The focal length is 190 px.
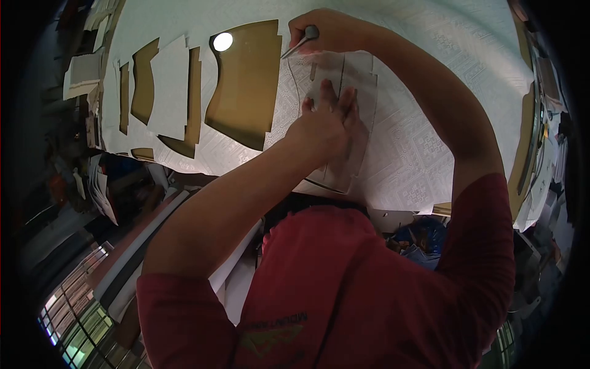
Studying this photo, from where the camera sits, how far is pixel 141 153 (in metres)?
0.486

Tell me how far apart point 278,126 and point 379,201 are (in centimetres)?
26.4

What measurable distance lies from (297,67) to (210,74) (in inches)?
7.85

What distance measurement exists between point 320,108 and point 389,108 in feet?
0.452

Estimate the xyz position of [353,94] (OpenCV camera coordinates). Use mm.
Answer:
(110, -153, 300)

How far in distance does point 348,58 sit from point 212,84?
0.289m

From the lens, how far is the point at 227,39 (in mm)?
1502

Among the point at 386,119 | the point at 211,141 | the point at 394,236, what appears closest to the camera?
the point at 386,119

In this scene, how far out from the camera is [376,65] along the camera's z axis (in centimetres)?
27.6

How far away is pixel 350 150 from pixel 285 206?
0.887ft

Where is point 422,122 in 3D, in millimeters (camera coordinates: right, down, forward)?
(257, -113, 292)

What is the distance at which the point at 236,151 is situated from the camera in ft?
1.308

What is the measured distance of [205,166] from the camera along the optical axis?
0.437 m

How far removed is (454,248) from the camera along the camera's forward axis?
16.5 centimetres

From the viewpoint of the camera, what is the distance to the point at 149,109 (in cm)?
40.6

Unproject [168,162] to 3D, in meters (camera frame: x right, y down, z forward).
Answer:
(-0.358, -0.051, 0.462)

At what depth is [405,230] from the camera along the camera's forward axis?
129.2cm

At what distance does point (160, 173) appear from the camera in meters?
1.713

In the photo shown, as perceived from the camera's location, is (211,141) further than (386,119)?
Yes

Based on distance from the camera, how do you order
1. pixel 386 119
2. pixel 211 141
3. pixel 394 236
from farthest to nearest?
1. pixel 394 236
2. pixel 211 141
3. pixel 386 119

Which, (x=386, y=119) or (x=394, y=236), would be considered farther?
(x=394, y=236)

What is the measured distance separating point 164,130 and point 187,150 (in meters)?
0.108
